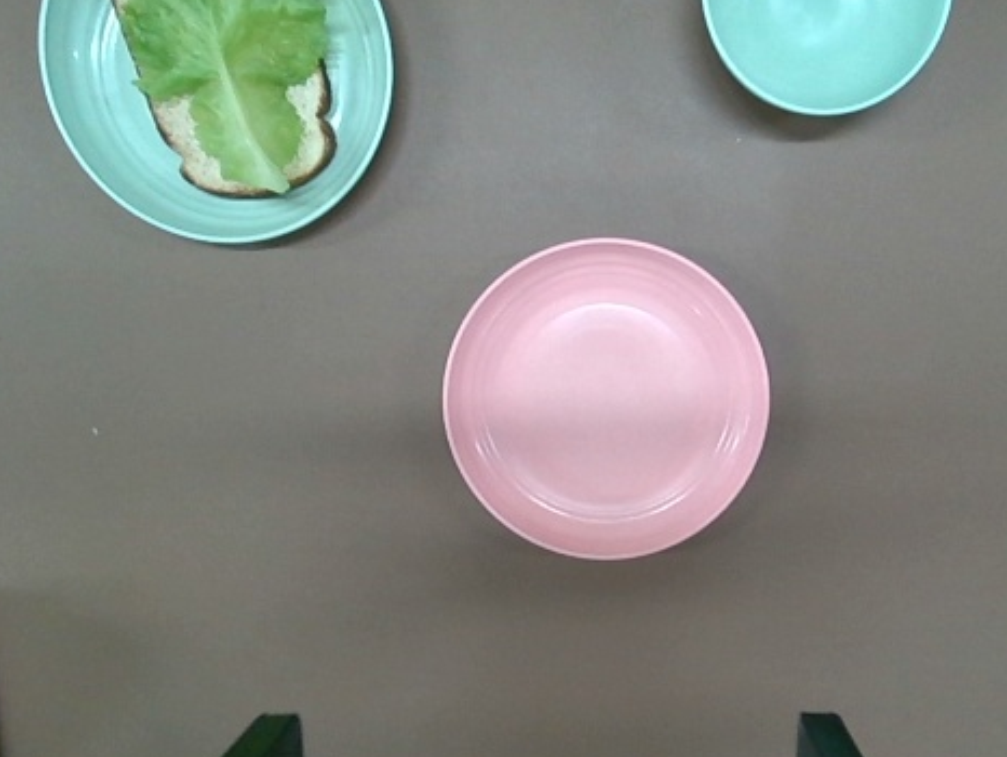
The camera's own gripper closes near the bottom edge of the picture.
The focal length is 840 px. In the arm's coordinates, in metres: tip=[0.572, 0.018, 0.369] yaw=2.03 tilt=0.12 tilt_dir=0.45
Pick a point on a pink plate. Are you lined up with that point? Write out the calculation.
Pink plate: at (606, 373)
Going straight down, the gripper lands at: (589, 393)
Gap right in the image: about 0.011 m
Gap up in the image: about 0.013 m
Image right, in the arm's axes = (cos(yaw), sin(yaw)) = (cos(2.03), sin(2.03)) = (-0.443, 0.896)
Image up, in the arm's axes = (-sin(yaw), cos(yaw)) = (-0.896, -0.443)
Move = gap right * image right + gap up * image up = 0.011 * (-0.443, 0.896) + 0.013 * (-0.896, -0.443) = (-0.017, 0.004) m
Goal = tip + move = (0.572, 0.018) + (-0.017, 0.004) = (0.555, 0.022) m
Length of the move = sqrt((-0.017)^2 + 0.004^2) = 0.017 m
Lined up (within 0.02 m)? 0.017 < 0.02, so yes
